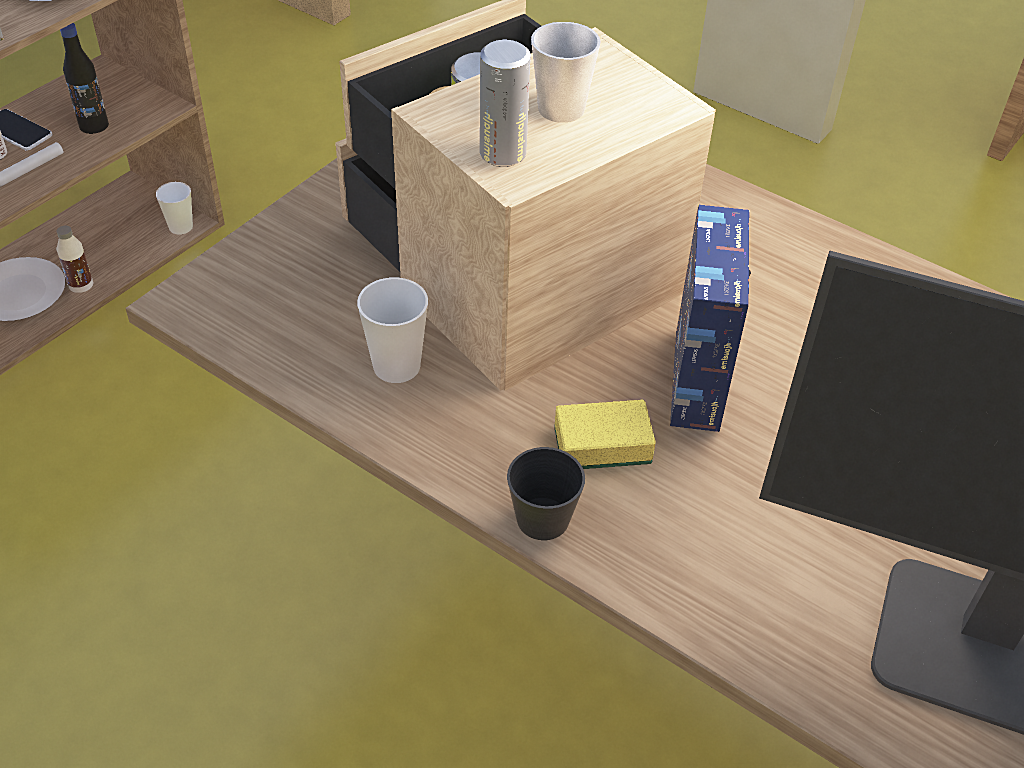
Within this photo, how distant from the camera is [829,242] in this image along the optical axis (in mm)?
1755

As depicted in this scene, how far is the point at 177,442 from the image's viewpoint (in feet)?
7.912

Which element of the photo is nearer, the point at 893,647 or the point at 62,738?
the point at 893,647

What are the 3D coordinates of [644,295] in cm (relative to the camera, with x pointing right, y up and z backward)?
(17.4, 11.6, -161.3)

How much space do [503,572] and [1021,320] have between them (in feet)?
4.463

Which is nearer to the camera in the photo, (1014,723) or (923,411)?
(923,411)

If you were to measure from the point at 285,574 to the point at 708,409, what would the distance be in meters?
1.023

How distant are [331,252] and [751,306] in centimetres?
58.4

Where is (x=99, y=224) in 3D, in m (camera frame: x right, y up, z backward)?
(-0.951, 0.368, -2.827)

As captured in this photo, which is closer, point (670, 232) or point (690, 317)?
point (690, 317)

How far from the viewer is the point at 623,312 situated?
5.270 feet

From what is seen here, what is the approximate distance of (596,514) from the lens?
55.76 inches

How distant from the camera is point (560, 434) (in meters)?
1.452

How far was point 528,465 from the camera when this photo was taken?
138.9cm

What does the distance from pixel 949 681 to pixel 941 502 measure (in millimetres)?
223

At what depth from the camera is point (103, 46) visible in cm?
270.5

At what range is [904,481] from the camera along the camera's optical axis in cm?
116.9

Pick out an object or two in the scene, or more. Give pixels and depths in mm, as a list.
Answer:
- cup [563,74]: 1379 mm
- sponge [606,433]: 1448 mm
